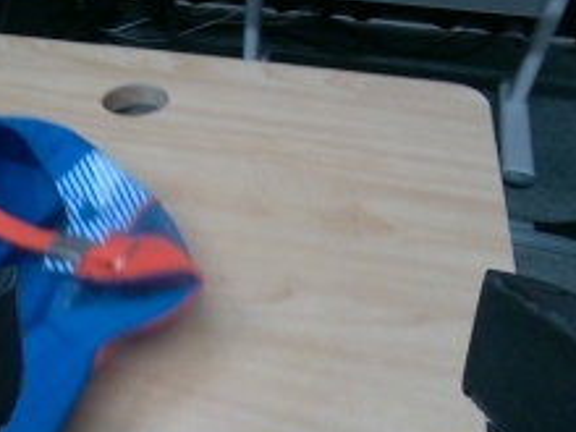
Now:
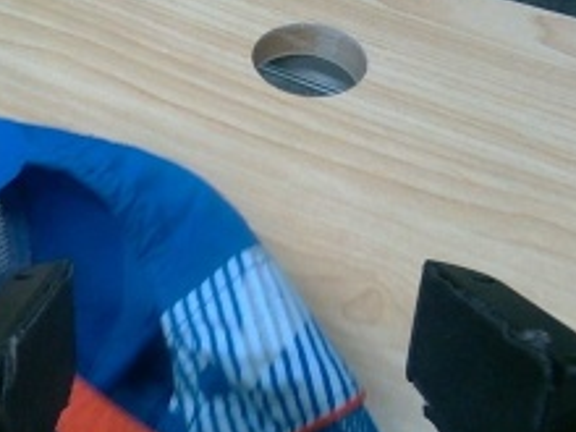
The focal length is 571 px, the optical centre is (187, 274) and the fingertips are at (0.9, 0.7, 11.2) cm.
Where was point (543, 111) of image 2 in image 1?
[269, 105]
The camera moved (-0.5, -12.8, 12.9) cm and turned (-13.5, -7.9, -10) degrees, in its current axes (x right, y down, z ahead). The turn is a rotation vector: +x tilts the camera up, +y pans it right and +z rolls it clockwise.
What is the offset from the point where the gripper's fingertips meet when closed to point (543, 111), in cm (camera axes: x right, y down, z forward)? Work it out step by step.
Match in image 1: (269, 105)
Lens distortion: small
Without the rotation = (269, 105) rotated by (13.5, 7.9, 10) degrees = (410, -37)
Parallax in y = -37 − 111 = -148 px
Pixels from centre = -37 − 274 = -311 px
Depth = (focal length × move down − pixels from centre × move ahead) / parallax = (571 × (-12.8) − (-311) × 12.9) / (-148) = (-7308.8 − (-4011.9)) / (-148) = -3296.9 / (-148) = 22.3 cm
Right of the camera = (x − centre x) × depth / focal length = (543 − 187) × 22.3 / 571 = 13.9 cm
Down from the camera = (y − centre y) × depth / focal length = (111 − 274) × 22.3 / 571 = -6.4 cm
From the fingertips = (right, down, depth) − fingertips = (13.9, -6.4, 22.3) − (0.9, 0.7, 11.2) = (13.0, -7.1, 11.1) cm
Between the fingers? no
